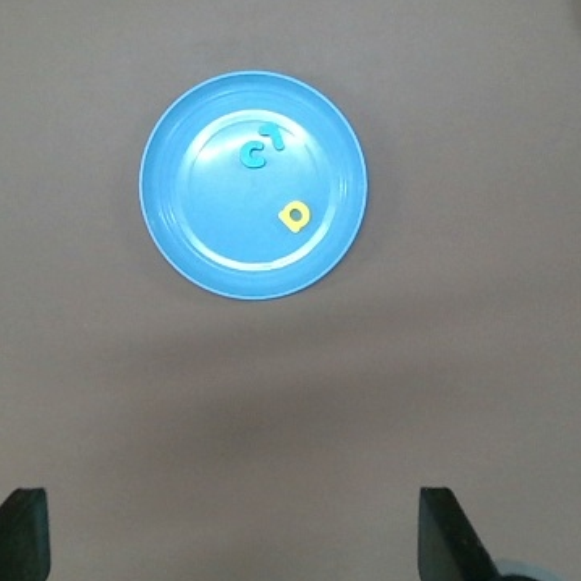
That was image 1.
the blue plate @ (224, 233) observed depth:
22 inches
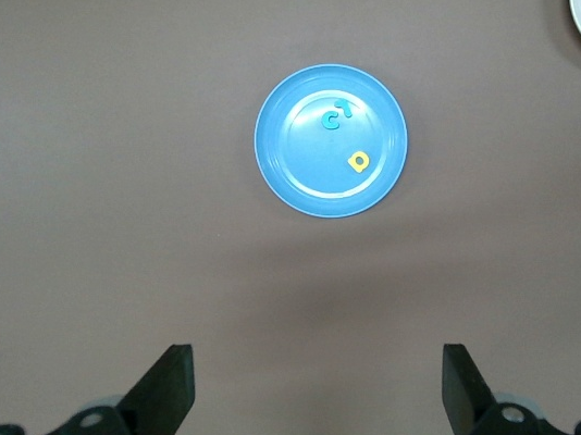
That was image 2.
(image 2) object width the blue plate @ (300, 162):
8 inches
